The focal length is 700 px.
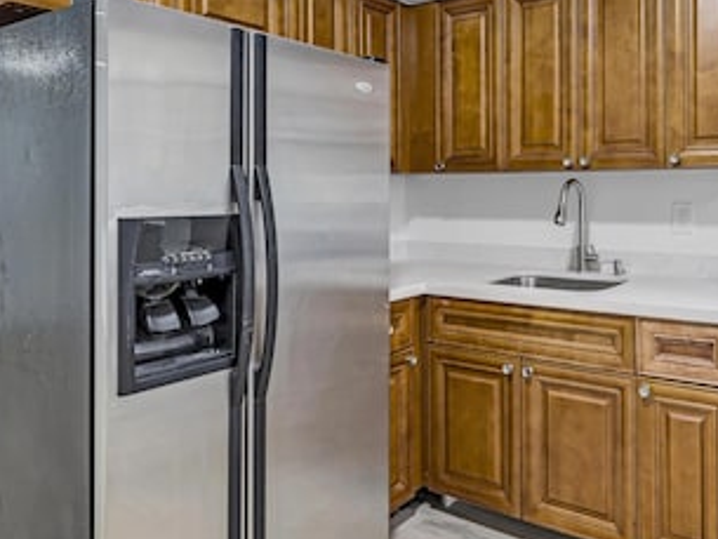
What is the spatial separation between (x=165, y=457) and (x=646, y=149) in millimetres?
1823

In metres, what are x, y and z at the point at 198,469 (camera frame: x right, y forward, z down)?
(-0.36, 1.85, 0.47)

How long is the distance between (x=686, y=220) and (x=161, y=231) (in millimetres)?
1960

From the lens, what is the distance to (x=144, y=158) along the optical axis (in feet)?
5.46

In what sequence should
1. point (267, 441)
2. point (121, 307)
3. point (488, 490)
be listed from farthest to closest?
point (488, 490), point (267, 441), point (121, 307)

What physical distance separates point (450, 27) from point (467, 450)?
178 centimetres

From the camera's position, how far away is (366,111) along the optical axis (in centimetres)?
214

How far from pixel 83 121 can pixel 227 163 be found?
1.05 feet

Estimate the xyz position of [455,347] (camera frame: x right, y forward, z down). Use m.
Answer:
(0.38, 2.67, 0.29)

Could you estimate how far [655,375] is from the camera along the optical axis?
2.12 metres

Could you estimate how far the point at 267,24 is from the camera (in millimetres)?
2579

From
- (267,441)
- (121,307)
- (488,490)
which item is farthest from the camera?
(488,490)

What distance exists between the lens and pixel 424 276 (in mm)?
2965

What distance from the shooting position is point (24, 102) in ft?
6.08

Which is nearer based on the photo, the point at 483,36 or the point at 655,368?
the point at 655,368

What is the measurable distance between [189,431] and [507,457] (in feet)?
4.01

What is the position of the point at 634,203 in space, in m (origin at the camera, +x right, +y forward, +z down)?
(1.16, 2.77, -0.27)

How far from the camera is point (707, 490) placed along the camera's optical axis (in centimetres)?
203

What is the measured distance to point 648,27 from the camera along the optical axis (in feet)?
7.70

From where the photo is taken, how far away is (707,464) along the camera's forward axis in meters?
2.03

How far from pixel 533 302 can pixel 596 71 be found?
36.8 inches

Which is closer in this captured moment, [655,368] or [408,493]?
[655,368]

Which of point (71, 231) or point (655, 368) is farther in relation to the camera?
point (655, 368)
